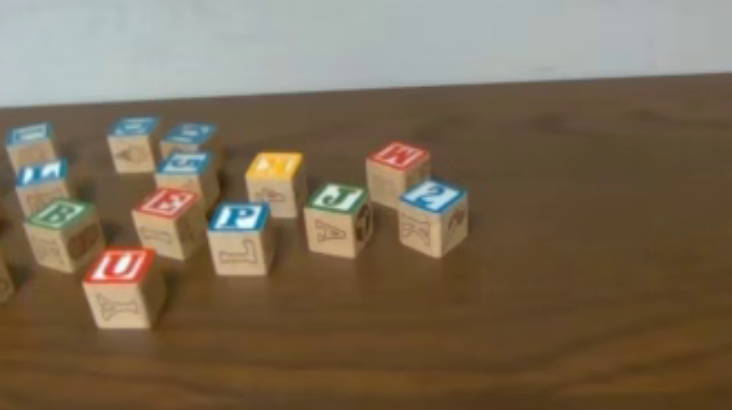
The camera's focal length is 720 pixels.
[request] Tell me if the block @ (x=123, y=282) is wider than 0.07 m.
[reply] No
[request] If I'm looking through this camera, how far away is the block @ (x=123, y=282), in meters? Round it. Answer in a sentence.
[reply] The block @ (x=123, y=282) is at a depth of 0.36 m.
